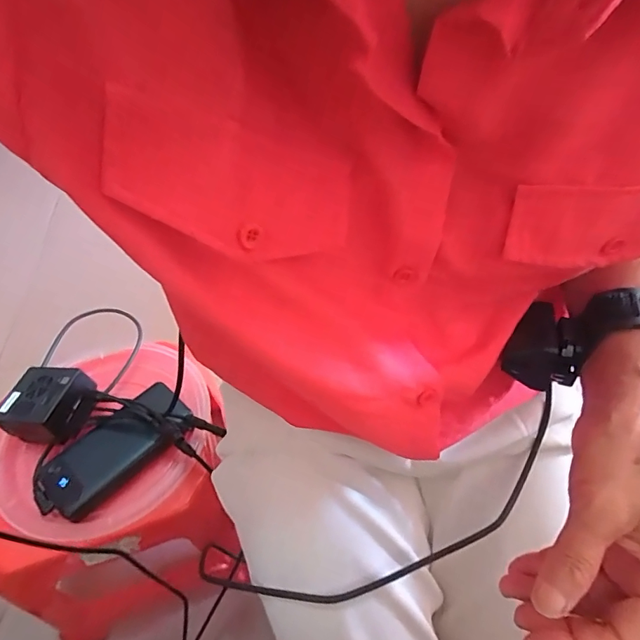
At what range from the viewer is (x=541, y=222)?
21.4 centimetres

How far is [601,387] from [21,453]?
0.563m

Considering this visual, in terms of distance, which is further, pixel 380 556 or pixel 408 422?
pixel 380 556

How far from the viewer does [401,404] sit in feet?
0.830

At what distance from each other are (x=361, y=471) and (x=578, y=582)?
0.166 m

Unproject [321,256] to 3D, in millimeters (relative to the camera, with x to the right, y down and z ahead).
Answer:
(1, -32, 216)

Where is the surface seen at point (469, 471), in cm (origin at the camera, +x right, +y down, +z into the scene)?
(12.5, 12.6, 35.4)

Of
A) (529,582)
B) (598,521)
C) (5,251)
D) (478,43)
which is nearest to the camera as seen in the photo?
(478,43)

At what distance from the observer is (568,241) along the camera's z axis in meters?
0.217

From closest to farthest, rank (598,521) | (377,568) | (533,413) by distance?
(598,521) < (377,568) < (533,413)

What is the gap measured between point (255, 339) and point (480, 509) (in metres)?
0.248

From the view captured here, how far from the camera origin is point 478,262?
23.1 cm

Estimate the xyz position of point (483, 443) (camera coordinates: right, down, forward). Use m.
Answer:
(0.135, 0.102, 0.351)

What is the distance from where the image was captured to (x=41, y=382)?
0.484 meters

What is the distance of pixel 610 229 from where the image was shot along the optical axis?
0.700 feet

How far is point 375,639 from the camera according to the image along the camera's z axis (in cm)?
30.0

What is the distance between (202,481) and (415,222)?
0.380 metres

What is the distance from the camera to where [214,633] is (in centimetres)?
59.3

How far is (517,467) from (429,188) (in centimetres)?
24.8

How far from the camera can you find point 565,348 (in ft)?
0.888

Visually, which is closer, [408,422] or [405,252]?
[405,252]

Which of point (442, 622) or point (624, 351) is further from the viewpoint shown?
point (442, 622)

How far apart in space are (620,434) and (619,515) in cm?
3.6
